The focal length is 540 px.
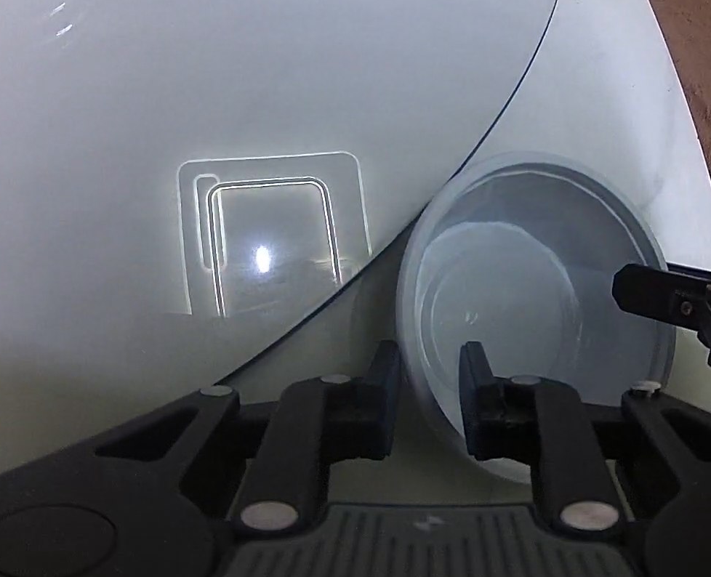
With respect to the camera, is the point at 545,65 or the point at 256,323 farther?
the point at 545,65

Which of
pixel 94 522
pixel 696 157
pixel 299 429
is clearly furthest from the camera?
pixel 696 157

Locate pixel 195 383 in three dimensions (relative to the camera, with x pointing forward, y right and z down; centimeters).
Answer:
(15.7, -4.8, 2.9)

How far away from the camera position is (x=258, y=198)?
168mm

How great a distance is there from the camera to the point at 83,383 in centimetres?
14.7

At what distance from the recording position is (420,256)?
15.9cm

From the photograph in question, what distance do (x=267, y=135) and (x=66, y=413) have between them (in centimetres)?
10.8

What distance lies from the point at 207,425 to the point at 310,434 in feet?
0.058

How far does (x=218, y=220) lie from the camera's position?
0.537 ft

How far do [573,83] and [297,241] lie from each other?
0.156 meters

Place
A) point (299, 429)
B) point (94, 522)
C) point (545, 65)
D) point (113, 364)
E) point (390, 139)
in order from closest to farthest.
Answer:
point (94, 522)
point (299, 429)
point (113, 364)
point (390, 139)
point (545, 65)

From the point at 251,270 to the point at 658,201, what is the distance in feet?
0.656

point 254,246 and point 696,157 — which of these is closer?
point 254,246

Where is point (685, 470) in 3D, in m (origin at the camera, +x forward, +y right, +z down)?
(0.064, 0.045, 0.027)

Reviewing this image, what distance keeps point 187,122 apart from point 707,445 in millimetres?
163

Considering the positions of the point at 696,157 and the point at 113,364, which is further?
the point at 696,157

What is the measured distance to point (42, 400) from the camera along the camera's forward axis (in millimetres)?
143

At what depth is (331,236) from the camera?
173 millimetres

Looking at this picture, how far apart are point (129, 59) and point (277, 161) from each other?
0.206 ft

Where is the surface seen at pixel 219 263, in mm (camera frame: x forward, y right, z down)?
(163, -41, -7)

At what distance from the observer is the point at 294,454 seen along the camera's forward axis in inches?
3.19

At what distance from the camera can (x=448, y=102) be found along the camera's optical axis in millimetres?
190

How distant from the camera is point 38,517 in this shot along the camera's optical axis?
0.193 ft
